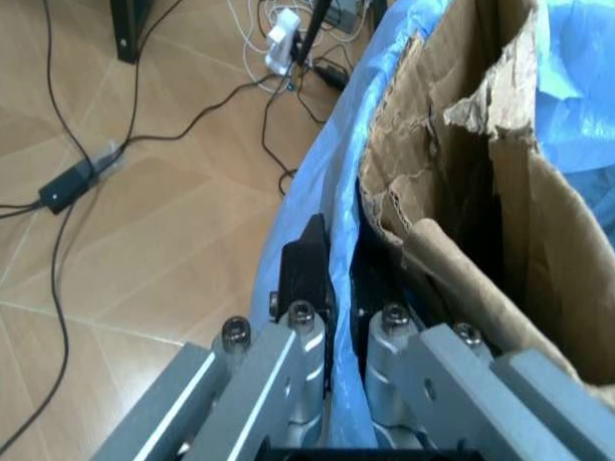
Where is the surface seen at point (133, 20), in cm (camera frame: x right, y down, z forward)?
(-54.3, -49.2, 100.3)

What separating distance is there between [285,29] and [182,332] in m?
0.852

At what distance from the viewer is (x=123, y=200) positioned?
0.869 m

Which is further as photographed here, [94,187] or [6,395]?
[94,187]

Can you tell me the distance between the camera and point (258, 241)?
947 mm

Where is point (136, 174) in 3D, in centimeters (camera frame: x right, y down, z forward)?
(-48.7, -11.8, 91.3)

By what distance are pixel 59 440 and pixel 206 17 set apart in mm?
1146

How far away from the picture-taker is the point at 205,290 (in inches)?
33.22

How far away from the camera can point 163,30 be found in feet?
3.851

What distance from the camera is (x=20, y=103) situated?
2.916ft

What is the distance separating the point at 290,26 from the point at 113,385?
1002mm

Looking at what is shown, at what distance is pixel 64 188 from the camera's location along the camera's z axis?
0.804m

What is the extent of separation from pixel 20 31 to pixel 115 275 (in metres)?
0.705

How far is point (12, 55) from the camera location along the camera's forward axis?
94.0 centimetres

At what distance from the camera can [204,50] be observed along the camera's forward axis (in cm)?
119.6

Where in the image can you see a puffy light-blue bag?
(330, 193)

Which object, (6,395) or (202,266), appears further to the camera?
(202,266)

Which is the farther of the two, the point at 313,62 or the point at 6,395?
the point at 313,62
